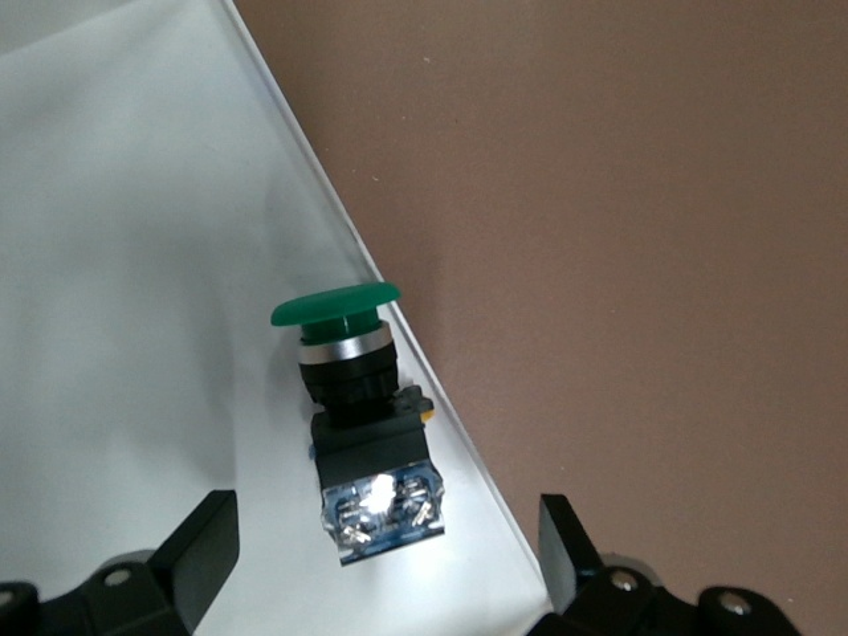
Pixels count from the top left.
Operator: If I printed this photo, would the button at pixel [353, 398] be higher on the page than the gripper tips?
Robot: yes
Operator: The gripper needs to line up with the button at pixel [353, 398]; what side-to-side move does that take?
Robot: left: 11 mm
